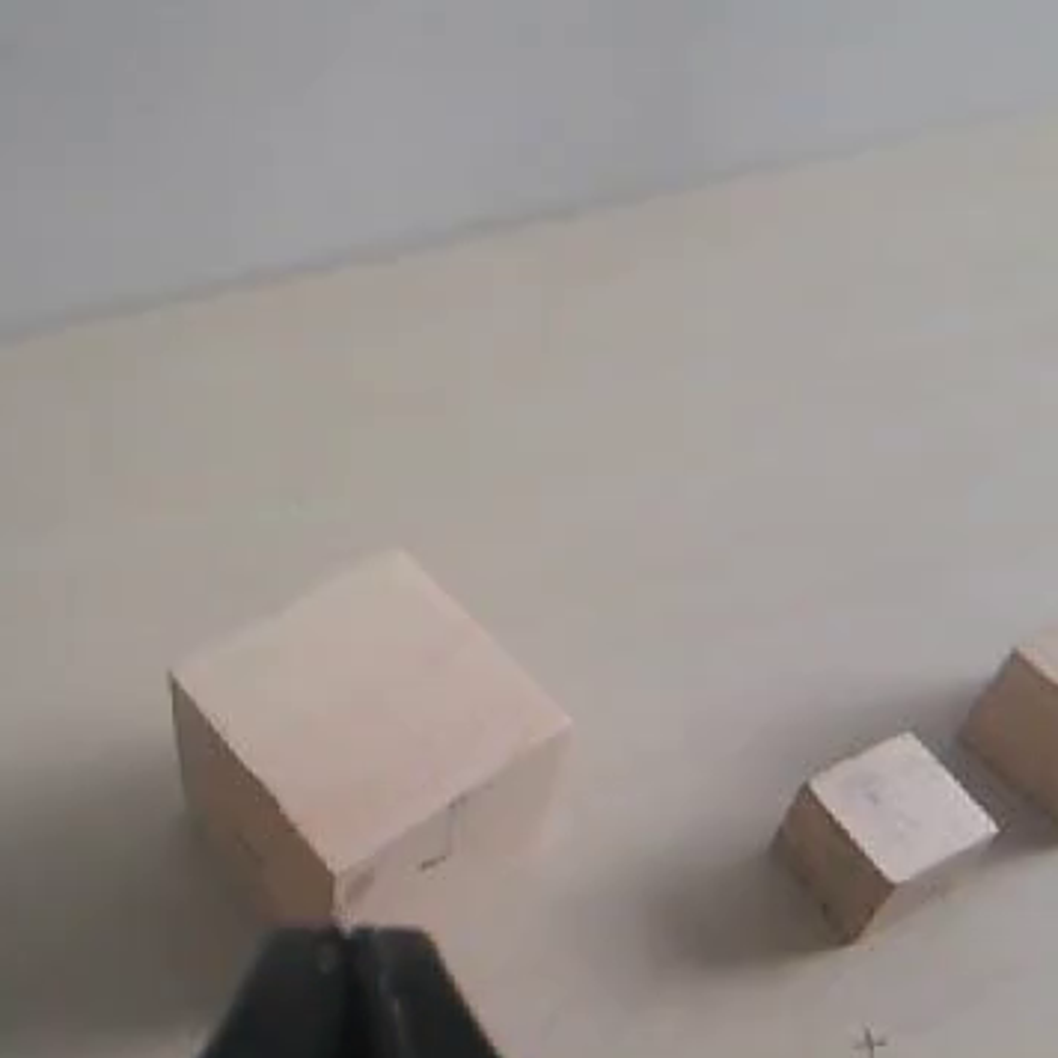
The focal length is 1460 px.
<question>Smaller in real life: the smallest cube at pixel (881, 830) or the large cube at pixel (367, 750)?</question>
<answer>The smallest cube</answer>
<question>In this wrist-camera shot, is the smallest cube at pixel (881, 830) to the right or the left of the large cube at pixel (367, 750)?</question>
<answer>Right</answer>
